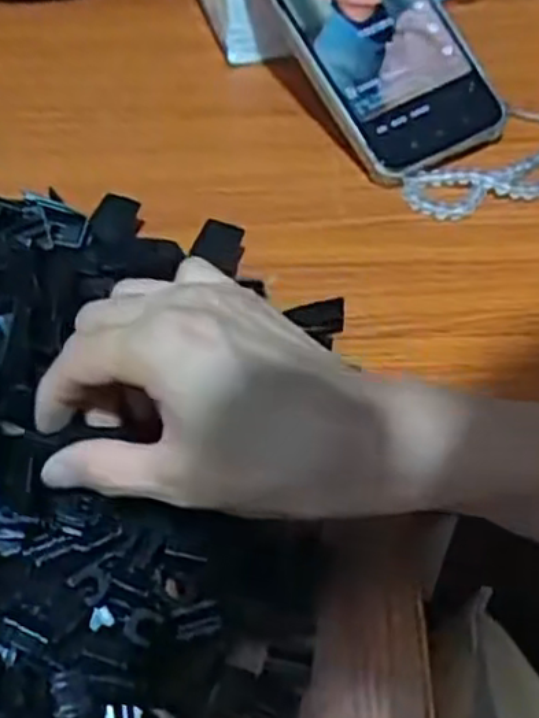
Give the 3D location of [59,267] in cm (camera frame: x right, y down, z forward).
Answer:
(-9.1, -3.9, 38.0)

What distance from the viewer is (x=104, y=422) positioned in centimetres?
31.5

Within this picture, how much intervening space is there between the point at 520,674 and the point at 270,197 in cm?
25.2

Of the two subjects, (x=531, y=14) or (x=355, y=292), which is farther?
(x=531, y=14)

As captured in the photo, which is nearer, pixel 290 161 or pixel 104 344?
pixel 104 344

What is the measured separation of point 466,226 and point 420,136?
5.6cm

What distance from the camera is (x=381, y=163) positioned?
45.1 cm

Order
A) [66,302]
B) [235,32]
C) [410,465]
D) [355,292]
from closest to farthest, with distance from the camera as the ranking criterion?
[410,465] < [66,302] < [355,292] < [235,32]

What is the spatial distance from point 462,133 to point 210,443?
0.271 metres

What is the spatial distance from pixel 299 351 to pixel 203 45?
0.334m

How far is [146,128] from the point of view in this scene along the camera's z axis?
494 millimetres

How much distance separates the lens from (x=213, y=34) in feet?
1.791

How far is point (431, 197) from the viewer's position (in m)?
0.452

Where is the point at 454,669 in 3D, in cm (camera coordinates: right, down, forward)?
(7.6, 12.7, 35.5)

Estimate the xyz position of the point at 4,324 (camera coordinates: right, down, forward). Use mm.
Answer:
(-103, -14, 338)

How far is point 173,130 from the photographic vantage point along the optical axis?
49.2 cm

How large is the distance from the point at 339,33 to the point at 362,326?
16.9cm

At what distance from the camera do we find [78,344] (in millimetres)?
288

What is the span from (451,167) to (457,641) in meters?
0.234

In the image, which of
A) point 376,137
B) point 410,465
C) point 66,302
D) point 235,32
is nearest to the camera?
point 410,465

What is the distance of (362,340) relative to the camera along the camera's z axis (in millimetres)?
391

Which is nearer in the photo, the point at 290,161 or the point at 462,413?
the point at 462,413

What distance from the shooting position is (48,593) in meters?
0.286
